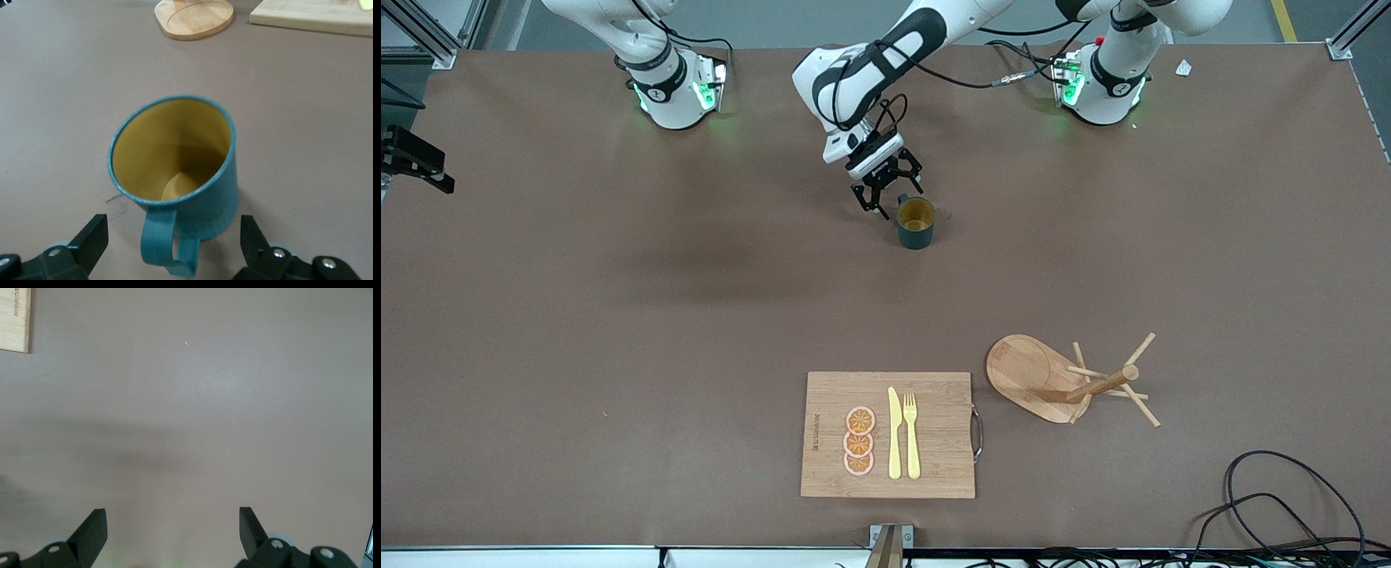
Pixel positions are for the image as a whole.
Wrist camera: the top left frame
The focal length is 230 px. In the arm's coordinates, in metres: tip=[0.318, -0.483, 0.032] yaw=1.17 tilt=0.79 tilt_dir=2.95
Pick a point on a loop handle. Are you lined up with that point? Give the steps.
Loop handle: at (169, 247)
Spot straight below the gripper: (174, 228)
Offset right in the picture ≈ 0.008 m (measured in the arm's xy plane; from this camera angle, the point appears left of the landing spot)
Offset up in the picture ≈ -0.024 m
Picture right, in the arm's axes = (cos(yaw), sin(yaw)) = (cos(1.17), sin(1.17)) = (0.390, 0.921)
Picture up, in the arm's axes = (-sin(yaw), cos(yaw)) = (-0.921, 0.390)
Move = offset right × picture right + offset up × picture up = 0.008 × (0.390, 0.921) + (-0.024) × (-0.921, 0.390) = (0.025, -0.002) m
Target = tip + move = (0.318, -0.483) + (0.025, -0.002) = (0.343, -0.485) m
Length of the move = √(0.025² + (-0.002)²) = 0.025 m
Lined up (within 0.02 m)? 0.025 ≥ 0.02, so no
